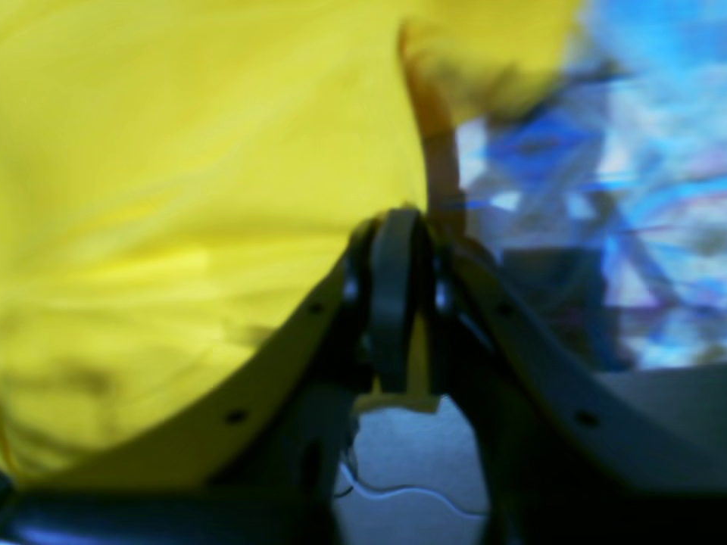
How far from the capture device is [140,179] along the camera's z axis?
162mm

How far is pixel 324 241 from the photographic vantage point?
15.3cm

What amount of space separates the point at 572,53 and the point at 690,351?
0.121 m

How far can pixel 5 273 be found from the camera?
0.178 m

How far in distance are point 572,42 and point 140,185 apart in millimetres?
164

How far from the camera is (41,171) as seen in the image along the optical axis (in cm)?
17.0

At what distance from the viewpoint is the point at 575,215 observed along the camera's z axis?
14.7cm

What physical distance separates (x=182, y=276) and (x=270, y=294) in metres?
0.035

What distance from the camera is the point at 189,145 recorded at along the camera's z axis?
158 mm

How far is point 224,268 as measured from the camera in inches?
6.40

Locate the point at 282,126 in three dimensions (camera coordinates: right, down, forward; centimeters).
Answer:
(-2.8, -5.1, 14.9)

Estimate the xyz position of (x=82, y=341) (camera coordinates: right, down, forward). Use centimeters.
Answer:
(-11.0, 2.7, 17.6)

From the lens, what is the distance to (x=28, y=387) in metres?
0.181

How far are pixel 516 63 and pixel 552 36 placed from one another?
0.015m

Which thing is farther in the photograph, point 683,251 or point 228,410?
point 683,251

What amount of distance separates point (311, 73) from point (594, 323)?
0.138 m

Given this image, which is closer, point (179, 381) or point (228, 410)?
point (228, 410)

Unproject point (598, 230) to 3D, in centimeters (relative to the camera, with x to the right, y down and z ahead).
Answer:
(8.7, -1.6, 14.7)

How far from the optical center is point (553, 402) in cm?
5.8

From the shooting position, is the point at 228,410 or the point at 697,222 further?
the point at 697,222
